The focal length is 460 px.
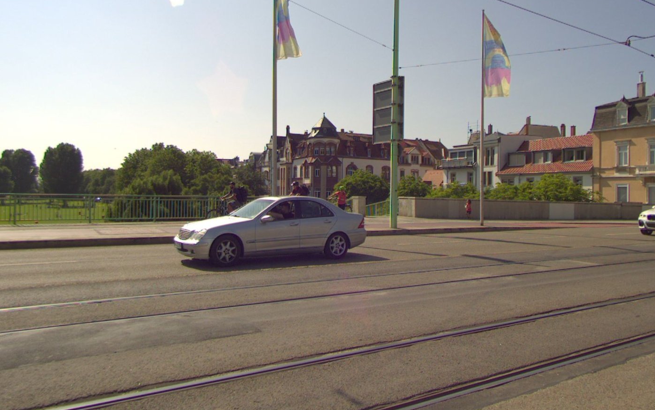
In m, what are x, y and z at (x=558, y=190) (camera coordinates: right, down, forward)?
(18.40, -1.18, 37.93)

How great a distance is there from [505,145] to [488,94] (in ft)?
135

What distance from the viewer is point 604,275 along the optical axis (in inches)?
335

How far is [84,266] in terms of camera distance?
859cm

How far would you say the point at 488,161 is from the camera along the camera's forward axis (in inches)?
2400

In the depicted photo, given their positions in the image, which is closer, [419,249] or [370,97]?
[419,249]

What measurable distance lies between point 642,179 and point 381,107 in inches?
1420

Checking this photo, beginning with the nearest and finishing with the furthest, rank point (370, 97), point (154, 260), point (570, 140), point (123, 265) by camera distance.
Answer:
point (123, 265) → point (154, 260) → point (370, 97) → point (570, 140)

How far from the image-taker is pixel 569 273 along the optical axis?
28.5ft

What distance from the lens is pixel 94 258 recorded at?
370 inches

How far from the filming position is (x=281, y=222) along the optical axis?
9948 mm

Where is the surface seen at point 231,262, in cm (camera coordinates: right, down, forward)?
(-195, 112, 935)

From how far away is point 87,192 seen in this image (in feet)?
56.5

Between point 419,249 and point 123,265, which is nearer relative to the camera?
point 123,265

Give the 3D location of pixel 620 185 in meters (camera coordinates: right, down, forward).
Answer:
(28.37, -1.85, 46.45)

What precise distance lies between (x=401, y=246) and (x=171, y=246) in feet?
20.3

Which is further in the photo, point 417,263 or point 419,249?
point 419,249

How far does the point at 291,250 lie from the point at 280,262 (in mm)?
652

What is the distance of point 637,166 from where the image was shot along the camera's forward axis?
44257mm

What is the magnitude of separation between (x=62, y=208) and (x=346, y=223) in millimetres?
11749

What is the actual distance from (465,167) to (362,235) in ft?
187

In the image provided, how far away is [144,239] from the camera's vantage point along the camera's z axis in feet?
44.2

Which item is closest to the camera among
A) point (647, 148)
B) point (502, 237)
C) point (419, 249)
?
point (419, 249)
